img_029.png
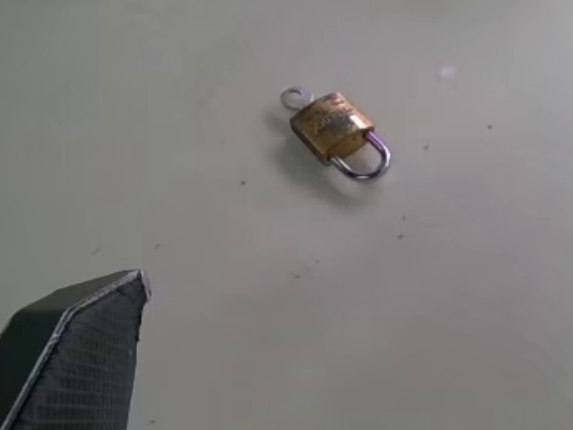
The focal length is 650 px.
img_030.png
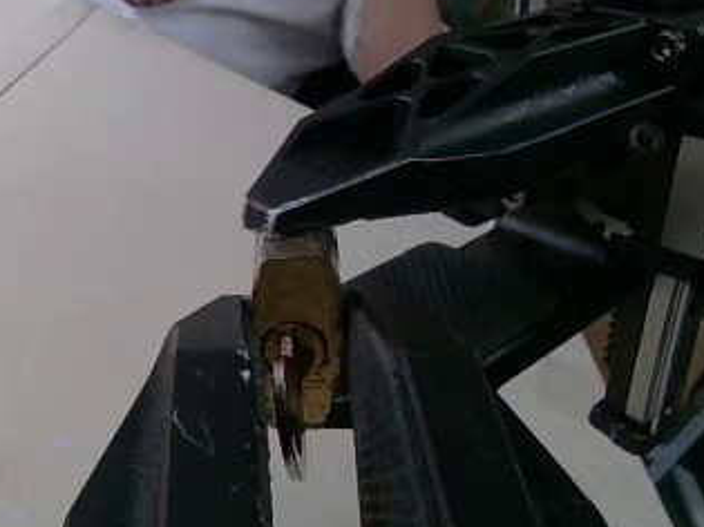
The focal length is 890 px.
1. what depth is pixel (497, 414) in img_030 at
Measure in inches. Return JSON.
{"result_in": 3.0}
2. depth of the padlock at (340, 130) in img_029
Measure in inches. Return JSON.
{"result_in": 9.8}
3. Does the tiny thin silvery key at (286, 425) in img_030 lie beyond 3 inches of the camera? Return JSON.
{"result": true}
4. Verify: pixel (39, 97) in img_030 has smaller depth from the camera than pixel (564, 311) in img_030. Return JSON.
{"result": false}
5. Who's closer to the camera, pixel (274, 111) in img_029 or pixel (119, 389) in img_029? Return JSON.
{"result": "pixel (119, 389) in img_029"}
